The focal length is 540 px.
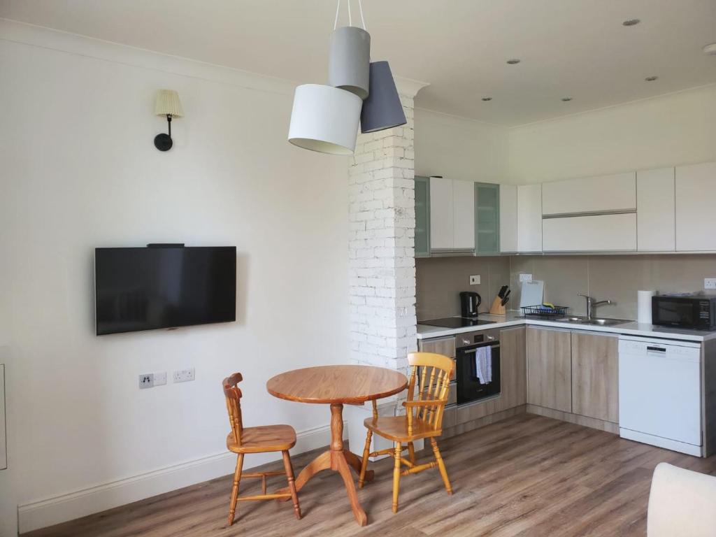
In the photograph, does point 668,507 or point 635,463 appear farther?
point 635,463

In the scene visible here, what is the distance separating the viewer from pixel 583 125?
5418 mm

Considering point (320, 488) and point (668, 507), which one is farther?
point (320, 488)

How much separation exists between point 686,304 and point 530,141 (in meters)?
2.39

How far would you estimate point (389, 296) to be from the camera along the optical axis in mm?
4203

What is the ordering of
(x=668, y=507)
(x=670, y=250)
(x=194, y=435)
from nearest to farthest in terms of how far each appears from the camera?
1. (x=668, y=507)
2. (x=194, y=435)
3. (x=670, y=250)

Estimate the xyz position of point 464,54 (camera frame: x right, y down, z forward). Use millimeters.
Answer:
(743, -1488, 3729)

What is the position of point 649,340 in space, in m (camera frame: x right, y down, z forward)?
(2.36, 0.58, 4.33)

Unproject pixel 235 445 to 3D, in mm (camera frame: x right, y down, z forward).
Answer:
(-722, 1049, 3168)

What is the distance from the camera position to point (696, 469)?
151 inches

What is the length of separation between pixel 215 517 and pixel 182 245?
176 centimetres

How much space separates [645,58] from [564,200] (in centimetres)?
162

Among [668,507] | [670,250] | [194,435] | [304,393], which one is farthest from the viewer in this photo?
[670,250]

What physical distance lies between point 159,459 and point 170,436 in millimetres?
162

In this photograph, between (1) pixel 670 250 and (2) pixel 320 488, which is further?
(1) pixel 670 250

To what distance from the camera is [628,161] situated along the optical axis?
5.11 meters

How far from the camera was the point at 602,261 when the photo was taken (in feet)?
17.4

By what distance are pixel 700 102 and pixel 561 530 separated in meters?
3.76

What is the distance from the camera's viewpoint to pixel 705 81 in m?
4.43

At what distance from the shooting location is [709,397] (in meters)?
4.12

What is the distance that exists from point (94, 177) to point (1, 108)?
1.97ft

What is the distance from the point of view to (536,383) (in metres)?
5.19

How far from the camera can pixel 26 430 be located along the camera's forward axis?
3184mm
